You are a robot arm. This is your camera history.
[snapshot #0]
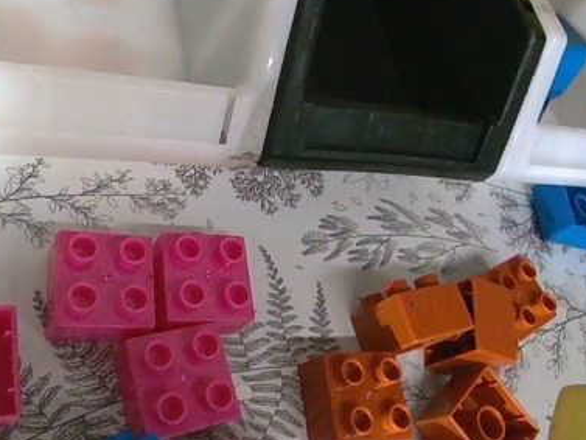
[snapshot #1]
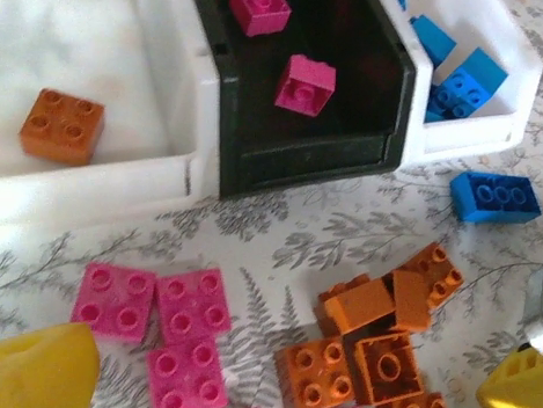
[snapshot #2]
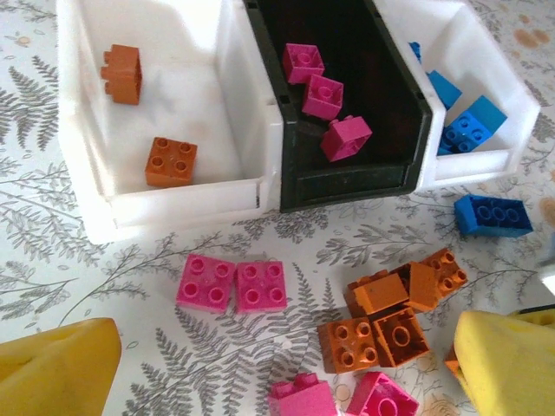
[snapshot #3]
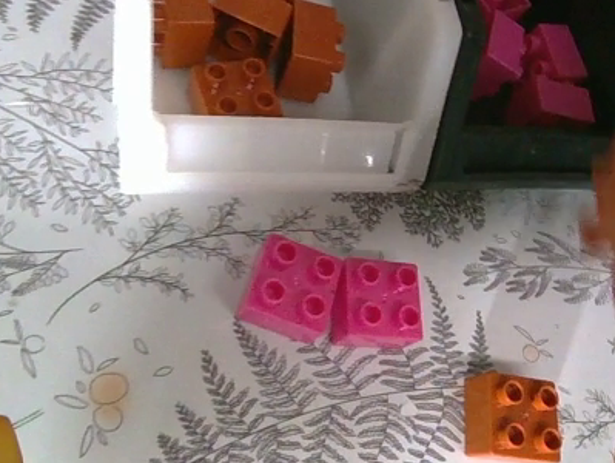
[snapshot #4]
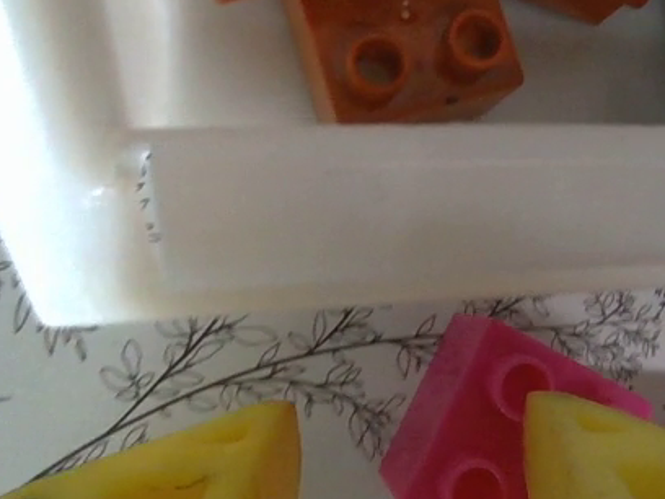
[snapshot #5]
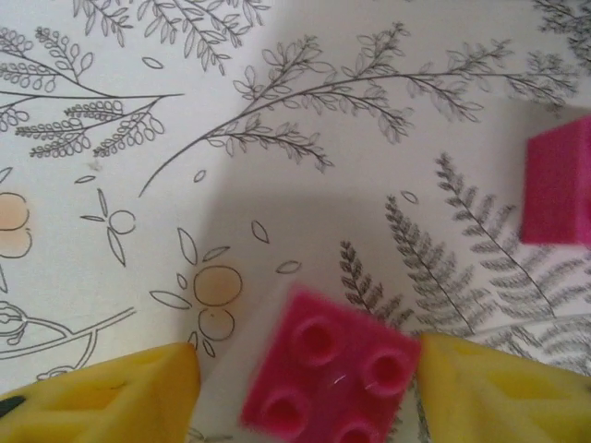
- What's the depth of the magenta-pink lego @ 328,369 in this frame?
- The magenta-pink lego @ 328,369 sits 8.0 centimetres from the camera.
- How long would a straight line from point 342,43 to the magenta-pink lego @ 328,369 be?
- Between point 342,43 and the magenta-pink lego @ 328,369, the distance is 8.7 centimetres.
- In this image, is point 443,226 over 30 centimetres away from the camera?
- No.
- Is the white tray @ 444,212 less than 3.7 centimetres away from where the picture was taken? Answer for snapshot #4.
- No.
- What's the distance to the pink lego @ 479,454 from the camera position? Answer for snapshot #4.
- The distance from the camera to the pink lego @ 479,454 is 9.9 centimetres.
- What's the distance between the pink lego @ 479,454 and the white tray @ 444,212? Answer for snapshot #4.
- The segment joining the pink lego @ 479,454 and the white tray @ 444,212 has a length of 4.4 centimetres.
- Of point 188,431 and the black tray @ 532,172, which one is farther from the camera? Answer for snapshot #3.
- Between point 188,431 and the black tray @ 532,172, the one that lies farther from the camera is the black tray @ 532,172.
